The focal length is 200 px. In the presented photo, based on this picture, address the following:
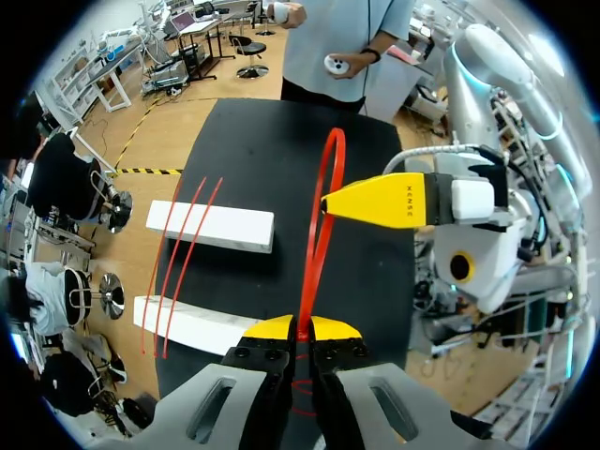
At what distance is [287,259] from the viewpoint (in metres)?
0.459

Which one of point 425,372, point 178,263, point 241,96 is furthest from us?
point 241,96

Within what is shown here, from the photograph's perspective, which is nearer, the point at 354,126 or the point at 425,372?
the point at 354,126

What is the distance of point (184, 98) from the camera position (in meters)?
1.515

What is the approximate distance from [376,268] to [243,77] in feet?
7.719

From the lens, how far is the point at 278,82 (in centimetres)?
170.2

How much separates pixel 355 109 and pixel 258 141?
17.29 inches

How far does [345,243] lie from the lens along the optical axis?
0.488 metres

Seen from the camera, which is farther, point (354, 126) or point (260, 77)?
point (260, 77)

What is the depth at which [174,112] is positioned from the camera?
145.3 centimetres

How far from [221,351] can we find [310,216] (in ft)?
1.199

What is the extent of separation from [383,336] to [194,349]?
479mm

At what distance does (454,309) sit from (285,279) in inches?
54.20

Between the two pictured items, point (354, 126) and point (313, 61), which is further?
point (354, 126)

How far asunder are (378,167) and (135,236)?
5.427 ft

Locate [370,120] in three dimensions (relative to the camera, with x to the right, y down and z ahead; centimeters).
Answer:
(24.5, -41.1, 62.3)

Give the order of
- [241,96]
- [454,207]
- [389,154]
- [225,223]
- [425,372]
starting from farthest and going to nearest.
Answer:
[241,96]
[425,372]
[389,154]
[225,223]
[454,207]

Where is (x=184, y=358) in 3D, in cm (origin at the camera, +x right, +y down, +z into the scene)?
(-30.1, 31.8, 35.4)

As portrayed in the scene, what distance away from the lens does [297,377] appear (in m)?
0.384

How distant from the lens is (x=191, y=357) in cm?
35.9

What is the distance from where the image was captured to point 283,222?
48.1 centimetres

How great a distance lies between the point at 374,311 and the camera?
451 millimetres

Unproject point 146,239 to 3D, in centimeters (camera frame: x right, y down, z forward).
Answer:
(-117.6, 5.9, 114.0)
